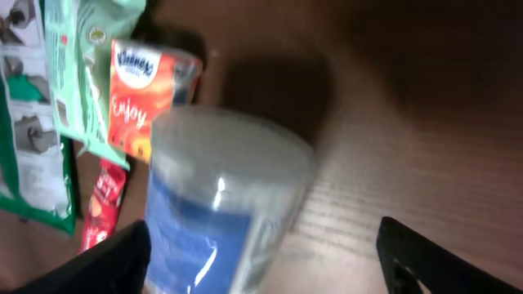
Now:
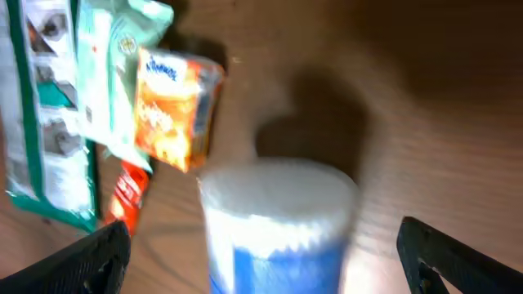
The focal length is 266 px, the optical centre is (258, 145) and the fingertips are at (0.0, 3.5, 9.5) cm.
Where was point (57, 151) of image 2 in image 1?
[30, 147]
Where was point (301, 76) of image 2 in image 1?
[281, 71]
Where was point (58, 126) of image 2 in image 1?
[29, 120]
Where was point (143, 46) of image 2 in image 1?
[115, 37]
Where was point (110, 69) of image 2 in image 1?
[80, 60]
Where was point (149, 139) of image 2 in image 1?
[123, 135]
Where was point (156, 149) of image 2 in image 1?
[131, 146]
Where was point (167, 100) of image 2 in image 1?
[140, 95]
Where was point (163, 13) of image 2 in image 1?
[136, 1]
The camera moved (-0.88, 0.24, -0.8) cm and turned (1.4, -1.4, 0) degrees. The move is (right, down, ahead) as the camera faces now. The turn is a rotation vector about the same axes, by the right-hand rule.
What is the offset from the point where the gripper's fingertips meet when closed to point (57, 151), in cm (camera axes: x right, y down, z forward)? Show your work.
Match in image 1: (30, 147)
Lens distortion: small
With the camera's turn undone = (30, 147) rotated by (-1.4, 1.4, 0) degrees = (41, 153)
Disparity in x = 41 - 57 = -16 px
Pixels from centre = 41 - 258 = -217 px
Depth = (focal length * move right - pixels from centre * move ahead) / disparity = (266 * (-0.88) - (-217) * (-0.8)) / (-16) = (-234.08 - 173.6) / (-16) = -407.68 / (-16) = 25.5 cm
Right of the camera: about -19.6 cm
Down from the camera: about 0.6 cm
From the fingertips = (right, down, depth) - fingertips = (-19.6, 0.6, 25.5) - (0.0, 3.5, 9.5) = (-19.6, -2.9, 16.0) cm
Between the fingers? no
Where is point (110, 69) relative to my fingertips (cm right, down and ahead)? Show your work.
Match in image 1: (80, 60)
Lens distortion: small
With the camera's turn undone = (80, 60) rotated by (-1.4, 1.4, 0) degrees = (91, 68)
Disparity in x = 91 - 110 = -19 px
Pixels from centre = 91 - 258 = -167 px
Depth = (focal length * move right - pixels from centre * move ahead) / disparity = (266 * (-0.88) - (-167) * (-0.8)) / (-19) = (-234.08 - 133.6) / (-19) = -367.68 / (-19) = 19.4 cm
Right of the camera: about -10.9 cm
Down from the camera: about -5.7 cm
From the fingertips = (right, down, depth) - fingertips = (-10.9, -5.7, 19.4) - (0.0, 3.5, 9.5) = (-10.9, -9.2, 9.9) cm
Between the fingers? no
